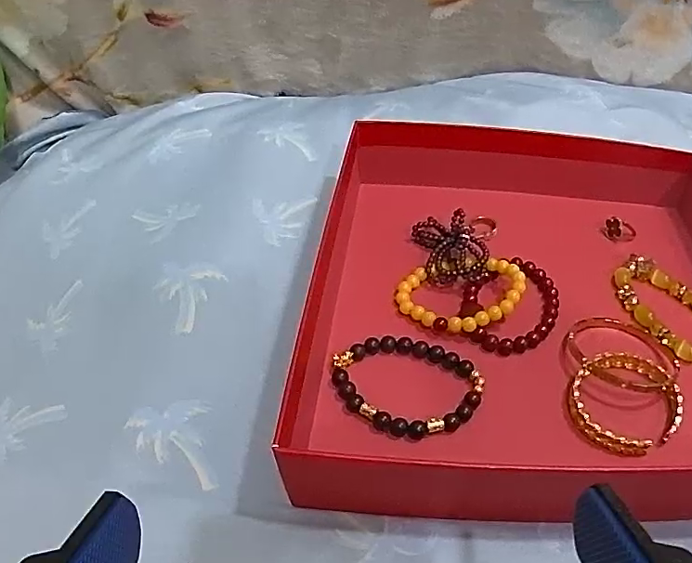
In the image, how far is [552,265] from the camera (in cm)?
32.2

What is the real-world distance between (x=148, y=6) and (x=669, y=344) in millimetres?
480

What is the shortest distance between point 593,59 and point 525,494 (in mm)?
437

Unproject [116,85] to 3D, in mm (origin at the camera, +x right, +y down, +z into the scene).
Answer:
(-228, -199, 516)

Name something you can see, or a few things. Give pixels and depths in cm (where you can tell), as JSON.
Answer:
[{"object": "orange bead bracelet", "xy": [461, 302]}, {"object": "yellow bead bracelet", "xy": [672, 311]}, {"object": "dark beaded charm", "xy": [450, 251], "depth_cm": 32.0}, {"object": "shallow red box", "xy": [538, 499], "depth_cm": 19.0}, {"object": "dark bead bracelet", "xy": [408, 387]}]

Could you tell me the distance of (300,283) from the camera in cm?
31.5

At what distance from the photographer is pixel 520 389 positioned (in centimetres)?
25.9

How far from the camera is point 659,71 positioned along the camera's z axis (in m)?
0.469

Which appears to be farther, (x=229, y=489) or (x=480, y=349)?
(x=480, y=349)

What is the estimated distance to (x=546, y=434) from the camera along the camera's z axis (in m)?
0.240

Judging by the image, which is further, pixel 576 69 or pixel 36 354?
pixel 576 69

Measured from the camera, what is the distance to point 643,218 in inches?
13.83

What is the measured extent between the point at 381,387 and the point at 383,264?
0.285 feet

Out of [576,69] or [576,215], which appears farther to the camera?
[576,69]

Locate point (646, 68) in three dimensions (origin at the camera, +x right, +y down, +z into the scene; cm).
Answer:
(28.6, -21.1, 47.0)

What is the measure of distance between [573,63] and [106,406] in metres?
0.480

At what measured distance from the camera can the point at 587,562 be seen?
0.325 feet

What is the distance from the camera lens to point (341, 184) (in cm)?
31.0
